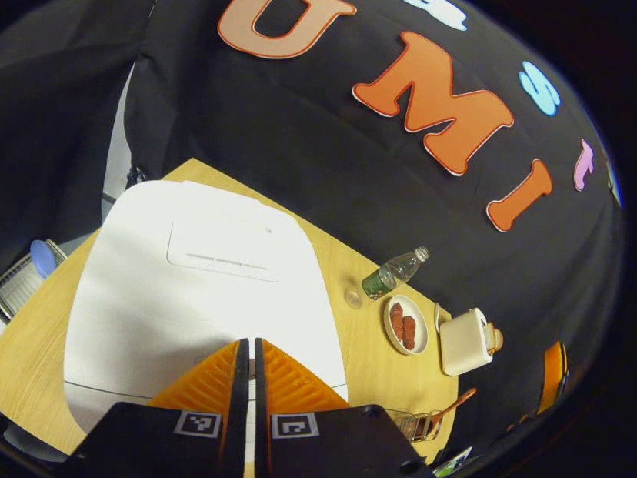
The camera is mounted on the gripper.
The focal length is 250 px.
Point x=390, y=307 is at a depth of 0.647 m.
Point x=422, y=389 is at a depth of 0.526 m.
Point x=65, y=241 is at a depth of 0.685 m.
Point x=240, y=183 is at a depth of 0.691 m.
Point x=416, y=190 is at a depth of 0.625 m.
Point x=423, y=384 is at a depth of 0.542 m.
